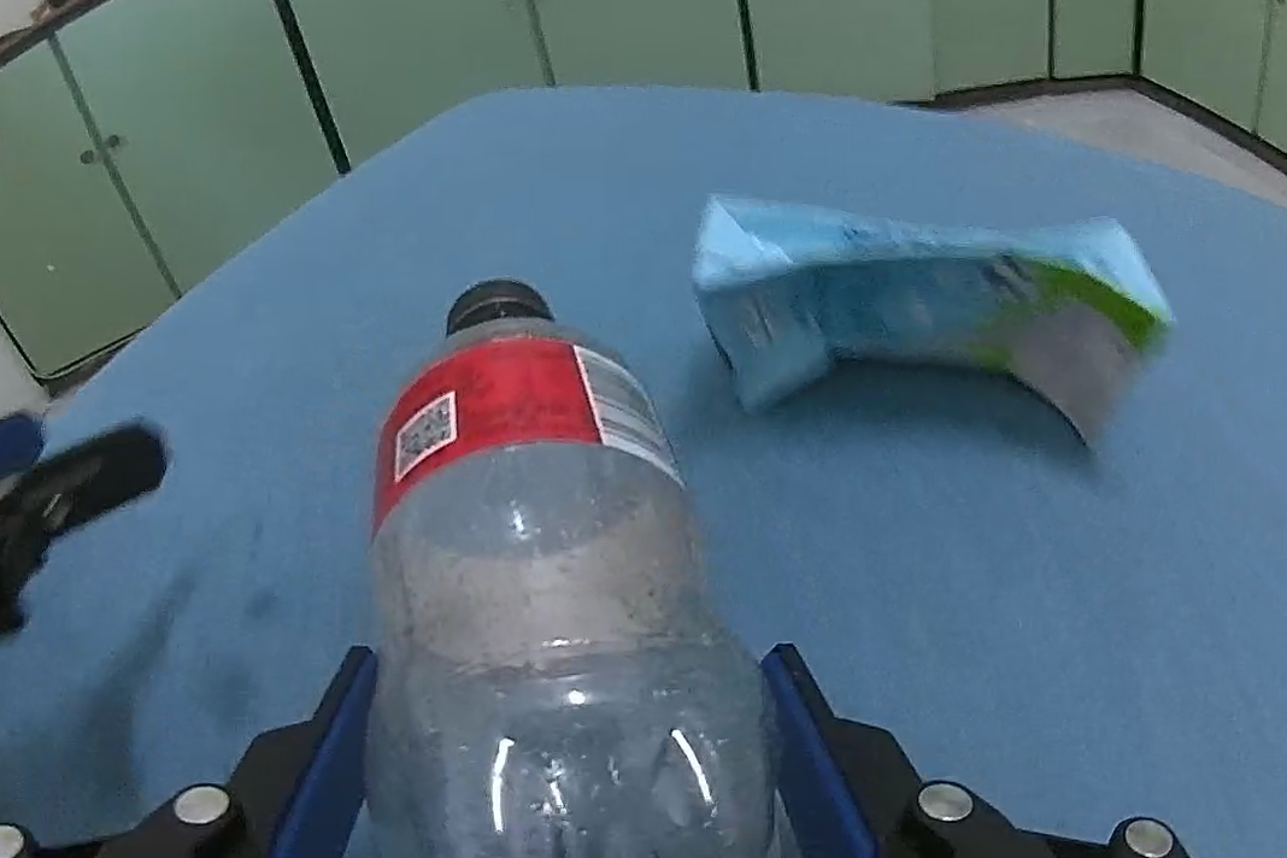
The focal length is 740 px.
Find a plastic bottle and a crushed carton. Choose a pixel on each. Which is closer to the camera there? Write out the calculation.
Plastic bottle: at (536, 564), depth ≈ 10.3 cm
Crushed carton: at (921, 303), depth ≈ 16.7 cm
Depths: 10.3 < 16.7
Closer to the camera: plastic bottle
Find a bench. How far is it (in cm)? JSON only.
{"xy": [1053, 670], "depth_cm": 12.2}
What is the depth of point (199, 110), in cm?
115.4
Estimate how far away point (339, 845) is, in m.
0.085
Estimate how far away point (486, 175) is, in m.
0.353
